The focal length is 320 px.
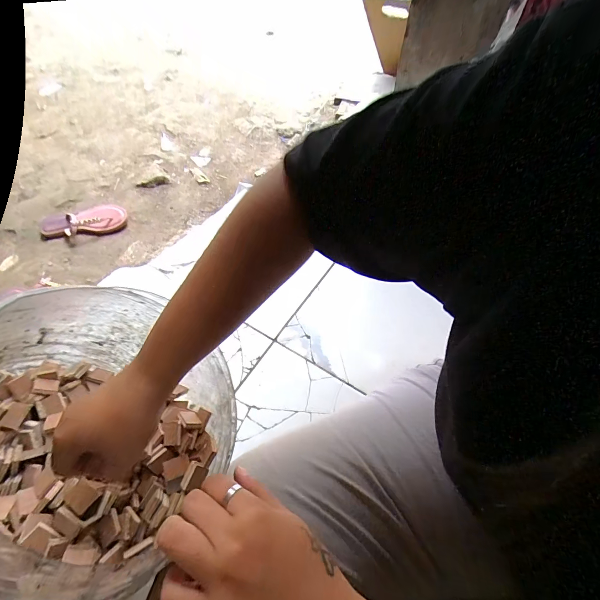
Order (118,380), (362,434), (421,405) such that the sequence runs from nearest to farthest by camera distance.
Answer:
(118,380) → (362,434) → (421,405)

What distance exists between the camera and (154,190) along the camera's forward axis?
936mm

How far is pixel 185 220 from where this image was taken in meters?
0.89

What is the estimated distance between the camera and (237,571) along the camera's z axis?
0.596 ft

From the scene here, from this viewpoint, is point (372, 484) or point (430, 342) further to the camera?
point (430, 342)

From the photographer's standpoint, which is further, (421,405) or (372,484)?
(421,405)

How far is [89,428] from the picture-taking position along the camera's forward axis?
23.4cm

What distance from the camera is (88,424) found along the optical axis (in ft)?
0.77

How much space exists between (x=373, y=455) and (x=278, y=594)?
148 millimetres

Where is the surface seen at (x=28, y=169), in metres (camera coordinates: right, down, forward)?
(-0.866, -0.416, 1.005)

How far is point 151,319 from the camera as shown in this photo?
1.163 feet

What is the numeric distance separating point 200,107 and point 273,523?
4.395 ft

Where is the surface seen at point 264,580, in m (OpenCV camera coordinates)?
(-0.020, 0.164, 0.184)

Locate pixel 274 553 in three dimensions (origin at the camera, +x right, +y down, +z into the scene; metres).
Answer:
(-0.015, 0.155, 0.193)

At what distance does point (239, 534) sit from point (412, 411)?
219 millimetres

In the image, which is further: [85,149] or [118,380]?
[85,149]

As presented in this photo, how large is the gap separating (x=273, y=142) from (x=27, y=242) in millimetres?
801

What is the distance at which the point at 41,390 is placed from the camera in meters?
0.35

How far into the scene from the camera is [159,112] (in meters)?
1.15

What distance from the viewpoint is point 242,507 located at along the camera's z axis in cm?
20.6

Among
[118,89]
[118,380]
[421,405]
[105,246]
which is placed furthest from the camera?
[118,89]

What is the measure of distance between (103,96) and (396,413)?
1548 millimetres

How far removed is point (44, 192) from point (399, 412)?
3.751ft
